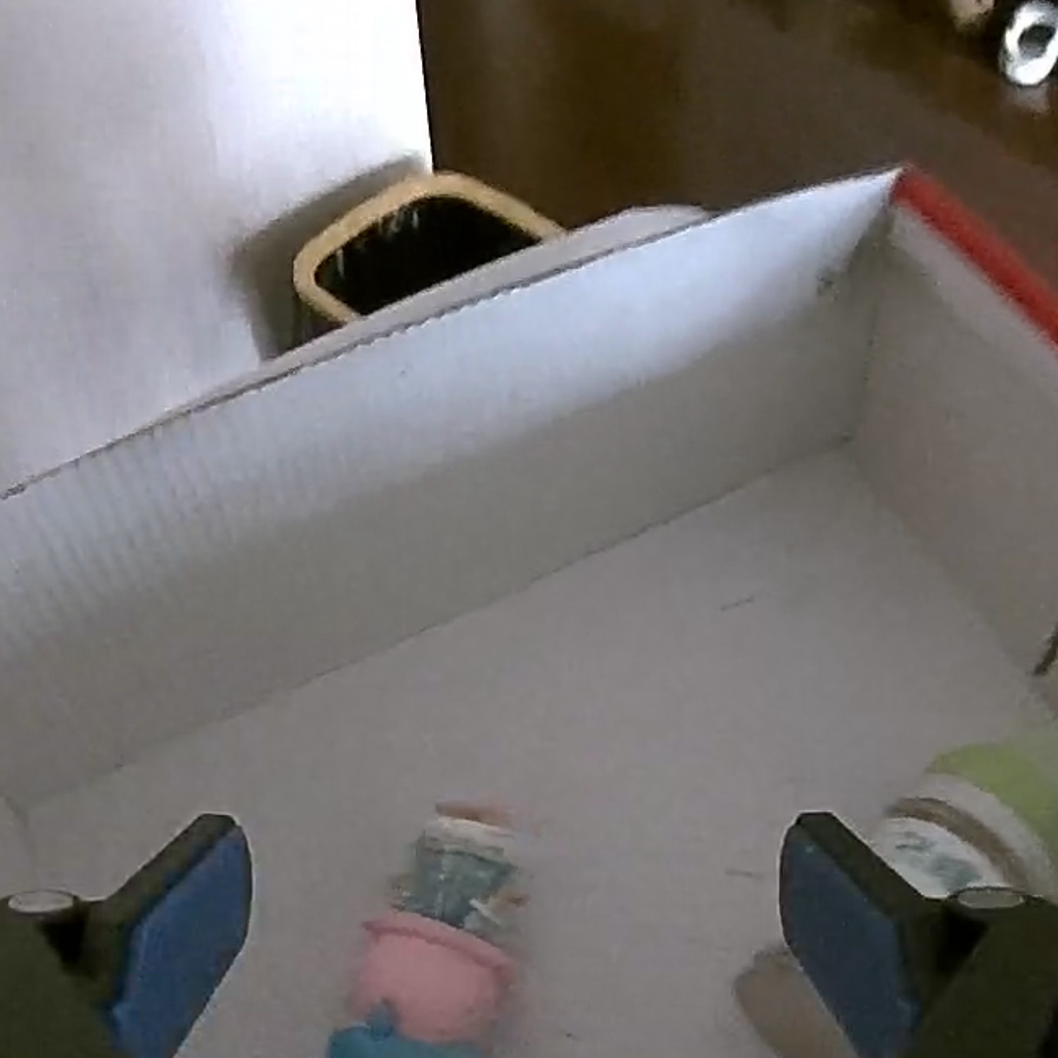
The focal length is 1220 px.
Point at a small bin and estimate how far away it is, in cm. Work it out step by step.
Location: (434, 229)
Opposite edges: (296, 284), (508, 197)
Apparent size = √((508 − 296)² + (284 − 197)²) = 229 px
Real size ≈ 23.1 cm
Depth = focal length × real size / apparent size = 1220 × 23.1 / 229 = 123.1 cm
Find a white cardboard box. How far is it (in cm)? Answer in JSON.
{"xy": [661, 545], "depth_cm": 36.0}
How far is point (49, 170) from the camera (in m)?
0.997
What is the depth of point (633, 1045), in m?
0.271
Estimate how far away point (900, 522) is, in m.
0.364
